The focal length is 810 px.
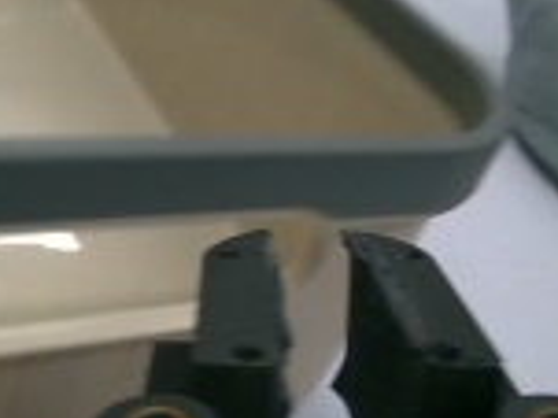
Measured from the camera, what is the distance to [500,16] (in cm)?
54.9

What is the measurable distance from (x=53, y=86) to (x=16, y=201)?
0.695ft

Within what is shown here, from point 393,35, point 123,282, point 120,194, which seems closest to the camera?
point 120,194

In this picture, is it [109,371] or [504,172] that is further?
[504,172]

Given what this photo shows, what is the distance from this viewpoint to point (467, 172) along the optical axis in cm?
14.9

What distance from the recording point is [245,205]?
12.3 cm

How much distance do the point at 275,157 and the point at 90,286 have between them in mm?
124

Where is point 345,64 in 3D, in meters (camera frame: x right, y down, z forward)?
(0.017, -0.037, 0.213)

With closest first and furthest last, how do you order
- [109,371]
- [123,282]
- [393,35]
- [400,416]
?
1. [400,416]
2. [109,371]
3. [393,35]
4. [123,282]

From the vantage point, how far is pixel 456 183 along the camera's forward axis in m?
0.150

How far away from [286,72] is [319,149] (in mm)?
113

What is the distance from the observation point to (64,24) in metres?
0.335

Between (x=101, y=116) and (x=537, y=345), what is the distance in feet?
0.557

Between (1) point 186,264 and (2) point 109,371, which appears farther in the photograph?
(1) point 186,264

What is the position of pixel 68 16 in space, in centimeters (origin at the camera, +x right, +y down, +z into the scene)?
(-8.8, -8.0, 33.9)

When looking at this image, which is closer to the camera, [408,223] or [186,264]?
[408,223]

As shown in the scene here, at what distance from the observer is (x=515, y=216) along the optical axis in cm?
33.3

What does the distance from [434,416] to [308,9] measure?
0.536 ft

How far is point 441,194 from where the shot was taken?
0.492 ft

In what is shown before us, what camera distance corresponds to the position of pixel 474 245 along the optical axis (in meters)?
0.305

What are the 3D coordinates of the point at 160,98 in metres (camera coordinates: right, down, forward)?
(-0.043, -0.040, 0.294)

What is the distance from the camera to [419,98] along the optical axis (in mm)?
192
